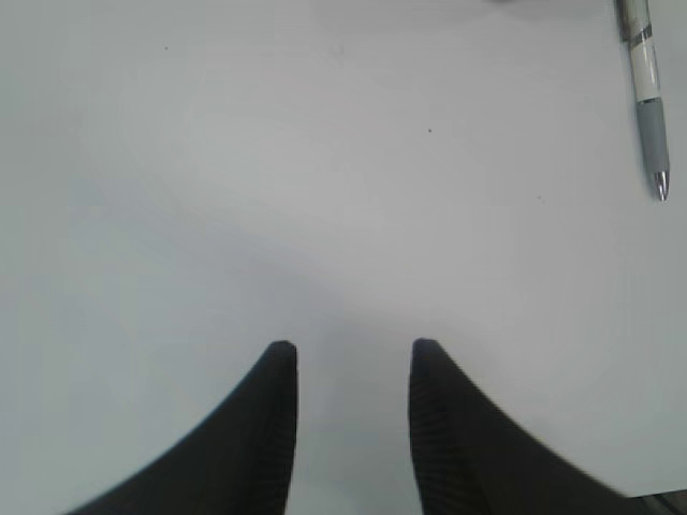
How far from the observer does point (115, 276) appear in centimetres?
27.7

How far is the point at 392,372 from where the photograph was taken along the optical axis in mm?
290

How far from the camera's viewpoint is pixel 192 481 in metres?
0.068

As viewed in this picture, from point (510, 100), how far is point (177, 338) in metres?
0.222

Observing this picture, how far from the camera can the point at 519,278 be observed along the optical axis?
295 mm

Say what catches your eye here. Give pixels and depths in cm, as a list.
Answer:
- pen (646, 90): 29.1 cm

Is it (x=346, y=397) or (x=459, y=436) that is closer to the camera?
(x=459, y=436)

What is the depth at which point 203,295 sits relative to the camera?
0.281 m

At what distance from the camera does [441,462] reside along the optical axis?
0.290ft

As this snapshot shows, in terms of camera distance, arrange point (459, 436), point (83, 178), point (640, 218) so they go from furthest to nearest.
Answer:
point (640, 218) → point (83, 178) → point (459, 436)

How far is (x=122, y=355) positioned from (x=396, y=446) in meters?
0.154

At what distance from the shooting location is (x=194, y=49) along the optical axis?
0.914 feet

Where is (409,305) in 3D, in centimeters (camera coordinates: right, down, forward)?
(3.6, 3.6, 29.0)

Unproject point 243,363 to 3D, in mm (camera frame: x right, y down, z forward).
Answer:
(-54, 66, 284)

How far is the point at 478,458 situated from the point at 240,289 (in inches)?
8.73

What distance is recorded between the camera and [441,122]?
29.0cm

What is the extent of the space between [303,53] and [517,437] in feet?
0.807
